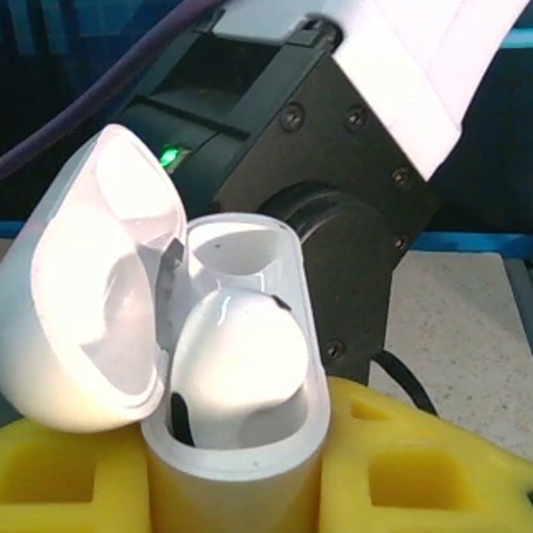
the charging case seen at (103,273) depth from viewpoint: 3 inches
